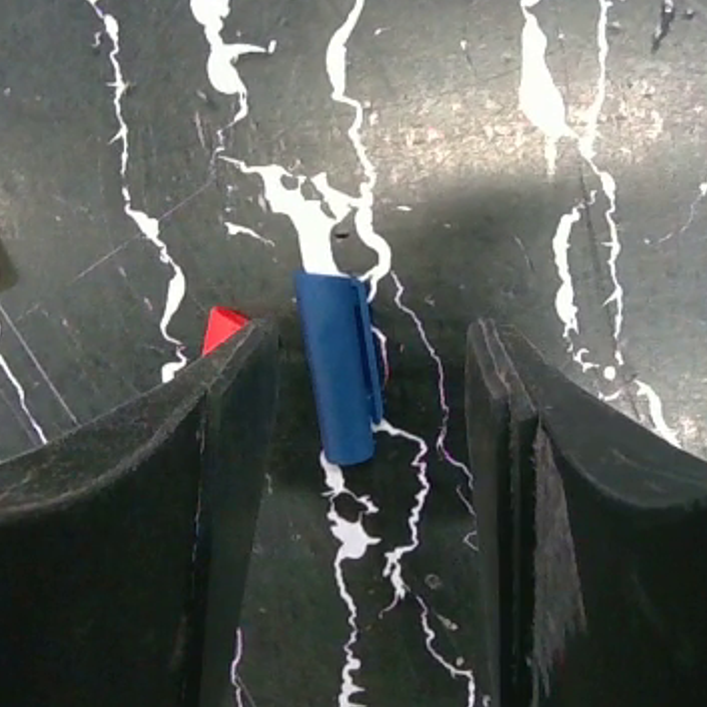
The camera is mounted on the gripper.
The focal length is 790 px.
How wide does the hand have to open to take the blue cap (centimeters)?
1.5 cm.
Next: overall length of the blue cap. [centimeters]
4.0 cm.
